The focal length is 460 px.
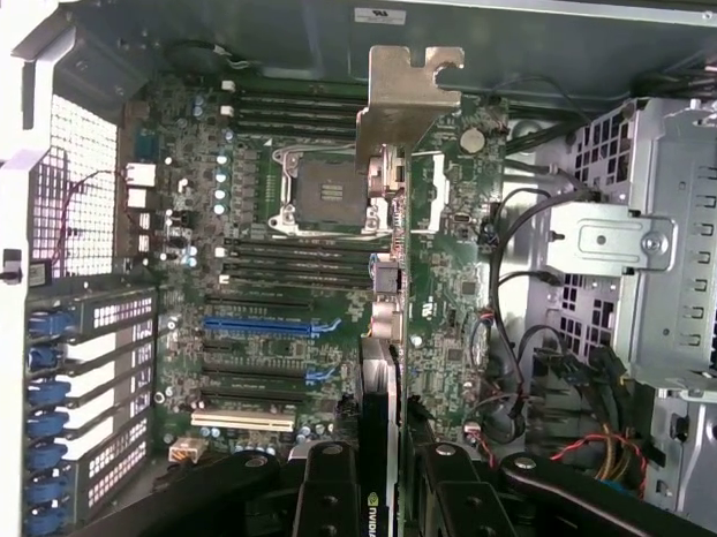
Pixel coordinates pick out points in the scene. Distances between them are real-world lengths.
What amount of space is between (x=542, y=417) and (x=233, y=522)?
0.286 metres

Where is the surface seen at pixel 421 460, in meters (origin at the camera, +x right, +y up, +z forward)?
(0.015, -0.045, 0.104)

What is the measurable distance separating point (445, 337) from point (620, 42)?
9.49 inches

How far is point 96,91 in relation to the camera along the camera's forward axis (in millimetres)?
301

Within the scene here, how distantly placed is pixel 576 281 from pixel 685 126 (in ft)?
0.452

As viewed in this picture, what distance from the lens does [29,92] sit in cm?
24.7

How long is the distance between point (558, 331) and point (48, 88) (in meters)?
0.403

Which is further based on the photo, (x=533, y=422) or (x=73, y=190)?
(x=533, y=422)

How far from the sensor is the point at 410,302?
38.8cm

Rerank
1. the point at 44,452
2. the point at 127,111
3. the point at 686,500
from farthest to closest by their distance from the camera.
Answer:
the point at 127,111 > the point at 686,500 > the point at 44,452

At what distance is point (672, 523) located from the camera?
77mm

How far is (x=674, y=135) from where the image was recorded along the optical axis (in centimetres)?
29.1

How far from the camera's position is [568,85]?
13.84 inches

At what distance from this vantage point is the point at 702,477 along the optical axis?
11.66 inches

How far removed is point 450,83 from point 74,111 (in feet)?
0.890

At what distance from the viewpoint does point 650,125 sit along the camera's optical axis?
30.3 centimetres

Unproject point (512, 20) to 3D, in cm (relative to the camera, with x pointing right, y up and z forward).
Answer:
(8.7, 14.0, 25.6)

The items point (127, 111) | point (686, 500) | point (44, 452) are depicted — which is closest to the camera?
point (44, 452)

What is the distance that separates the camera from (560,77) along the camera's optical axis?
33.8cm

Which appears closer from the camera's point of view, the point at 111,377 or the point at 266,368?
the point at 111,377

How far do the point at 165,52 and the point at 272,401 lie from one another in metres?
0.283

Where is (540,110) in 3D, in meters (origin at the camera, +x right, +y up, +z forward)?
(0.156, 0.136, 0.390)

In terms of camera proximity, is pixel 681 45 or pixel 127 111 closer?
pixel 681 45
